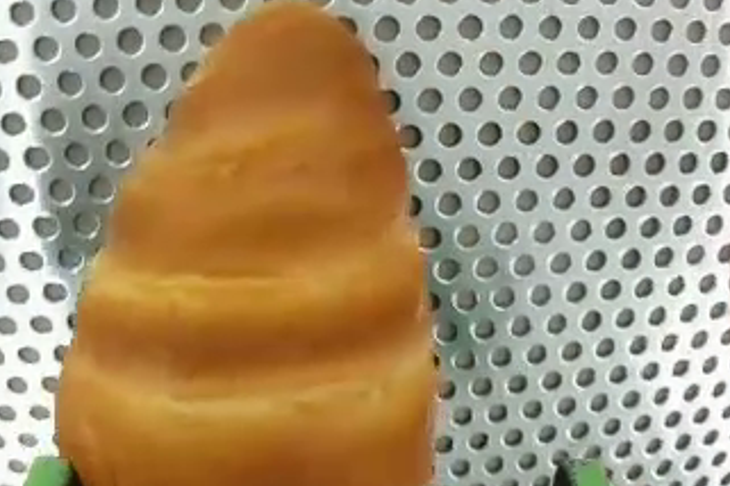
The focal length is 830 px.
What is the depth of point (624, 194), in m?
0.16
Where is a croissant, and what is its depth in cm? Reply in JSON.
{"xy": [246, 400], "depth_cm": 12.3}
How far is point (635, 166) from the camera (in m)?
0.16
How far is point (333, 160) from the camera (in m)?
0.13
